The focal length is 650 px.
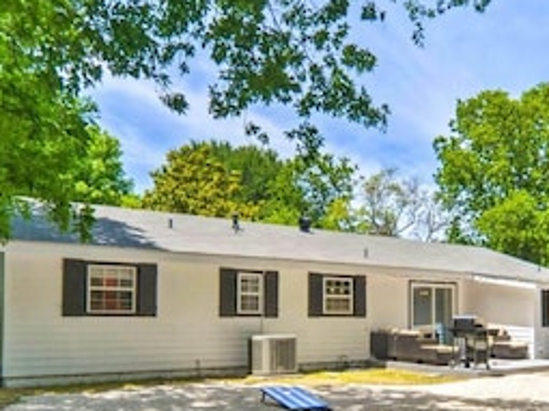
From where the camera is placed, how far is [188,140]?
36.2 meters

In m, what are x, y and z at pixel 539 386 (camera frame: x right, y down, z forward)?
(5.32, 3.65, 12.16)

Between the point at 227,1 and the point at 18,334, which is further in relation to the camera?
the point at 18,334

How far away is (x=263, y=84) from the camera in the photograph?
316 inches

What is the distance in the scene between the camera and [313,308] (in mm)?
16095

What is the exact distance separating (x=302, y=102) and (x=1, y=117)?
3.71 meters

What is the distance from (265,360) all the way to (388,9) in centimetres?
892

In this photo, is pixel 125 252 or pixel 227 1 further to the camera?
pixel 125 252

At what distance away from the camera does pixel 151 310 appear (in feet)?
46.8

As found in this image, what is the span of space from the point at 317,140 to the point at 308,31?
4.23ft

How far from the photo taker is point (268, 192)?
133 ft

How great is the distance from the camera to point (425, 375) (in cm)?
1421

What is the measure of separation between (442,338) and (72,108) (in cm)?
1286

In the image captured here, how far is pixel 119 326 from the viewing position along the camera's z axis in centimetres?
1399

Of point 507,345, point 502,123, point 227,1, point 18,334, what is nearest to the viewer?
point 227,1

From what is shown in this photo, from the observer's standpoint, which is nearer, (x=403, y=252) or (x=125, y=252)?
(x=125, y=252)

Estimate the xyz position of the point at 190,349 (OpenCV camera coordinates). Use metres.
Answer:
(-1.76, 3.19, 14.66)

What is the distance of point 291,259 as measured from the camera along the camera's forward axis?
15.3 metres

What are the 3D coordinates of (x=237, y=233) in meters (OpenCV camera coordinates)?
(-0.84, 0.76, 17.14)

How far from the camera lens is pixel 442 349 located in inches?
611

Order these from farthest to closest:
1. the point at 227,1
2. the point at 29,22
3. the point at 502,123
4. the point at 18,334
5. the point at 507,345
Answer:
the point at 502,123
the point at 507,345
the point at 18,334
the point at 227,1
the point at 29,22

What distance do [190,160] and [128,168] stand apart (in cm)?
341

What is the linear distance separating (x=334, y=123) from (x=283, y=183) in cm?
2938
